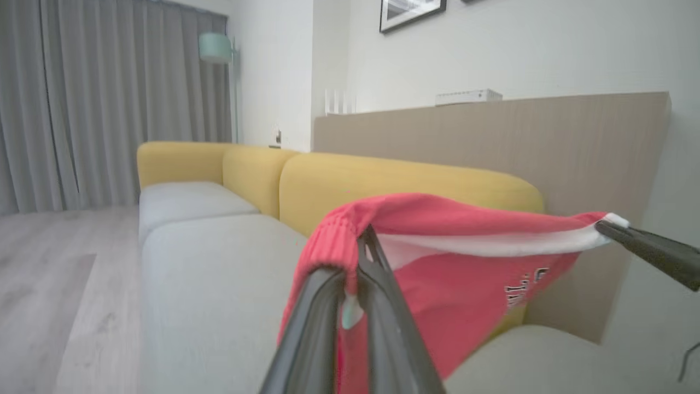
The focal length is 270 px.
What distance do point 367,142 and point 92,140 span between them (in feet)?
9.075

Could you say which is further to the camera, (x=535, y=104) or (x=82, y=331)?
(x=82, y=331)

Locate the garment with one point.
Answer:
(437, 273)

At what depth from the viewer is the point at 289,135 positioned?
1.938 m

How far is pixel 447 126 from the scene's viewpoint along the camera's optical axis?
0.962 metres

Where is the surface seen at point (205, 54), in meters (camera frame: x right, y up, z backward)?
(-1.338, 1.433, -2.420)

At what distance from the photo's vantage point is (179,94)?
2.777 m

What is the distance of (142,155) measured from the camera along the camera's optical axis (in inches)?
81.56

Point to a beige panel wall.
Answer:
(493, 137)

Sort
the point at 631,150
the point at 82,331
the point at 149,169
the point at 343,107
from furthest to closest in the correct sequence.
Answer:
1. the point at 149,169
2. the point at 343,107
3. the point at 82,331
4. the point at 631,150

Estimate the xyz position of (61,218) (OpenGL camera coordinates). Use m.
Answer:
(-2.418, -0.082, -2.116)

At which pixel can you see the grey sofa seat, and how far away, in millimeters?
(219, 284), 666 millimeters

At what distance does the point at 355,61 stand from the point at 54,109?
8.820ft

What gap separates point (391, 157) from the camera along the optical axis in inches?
46.77

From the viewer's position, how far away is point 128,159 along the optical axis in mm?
2621

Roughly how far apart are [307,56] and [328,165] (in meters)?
0.954

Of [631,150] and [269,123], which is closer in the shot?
[631,150]

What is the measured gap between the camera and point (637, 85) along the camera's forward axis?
747 mm

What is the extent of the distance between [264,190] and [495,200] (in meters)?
1.244

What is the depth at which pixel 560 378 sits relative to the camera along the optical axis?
1.389ft
